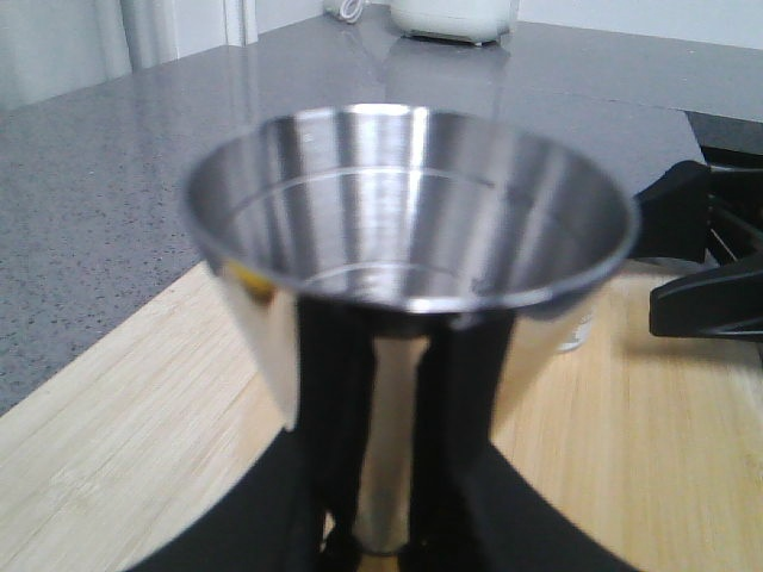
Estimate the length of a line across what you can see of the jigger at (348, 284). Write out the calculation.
True span ≈ 4.8 cm
Endpoints: (188, 189), (523, 388)
Span in pixels = √((523 − 188)² + (388 − 189)²) = 390 px
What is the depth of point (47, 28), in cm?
58.3
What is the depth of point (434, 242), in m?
0.116
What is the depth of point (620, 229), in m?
0.079
